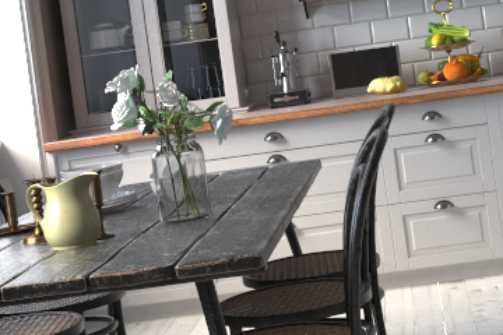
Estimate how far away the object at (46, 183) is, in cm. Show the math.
Edges: (56, 176), (38, 230)
Real size ≈ 14.1 cm
Apparent size = √((56 − 38)² + (230 − 176)²) = 57 px
Focal length ≈ 1240 px
Distance = focal length × real size / apparent size = 1240 × 14.1 / 57 = 306.7 cm
